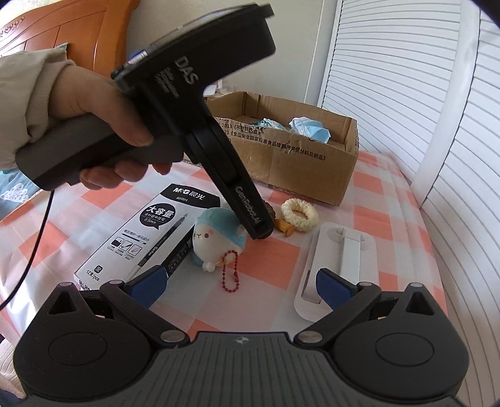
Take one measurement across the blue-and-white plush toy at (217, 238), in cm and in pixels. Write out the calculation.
Real span ~ 3.8 cm
Edges: (202, 213), (226, 252)
Span in pixels = sqrt((226 - 202)**2 + (252 - 213)**2) = 46 px
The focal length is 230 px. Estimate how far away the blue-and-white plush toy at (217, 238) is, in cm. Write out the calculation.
Depth = focal length * real span / span in pixels = 230 * 3.8 / 46 = 19.0 cm
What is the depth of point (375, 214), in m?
0.284
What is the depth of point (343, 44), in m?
0.669
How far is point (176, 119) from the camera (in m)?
0.111
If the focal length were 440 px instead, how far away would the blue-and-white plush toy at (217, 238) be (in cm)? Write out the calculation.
Depth = focal length * real span / span in pixels = 440 * 3.8 / 46 = 36.3 cm
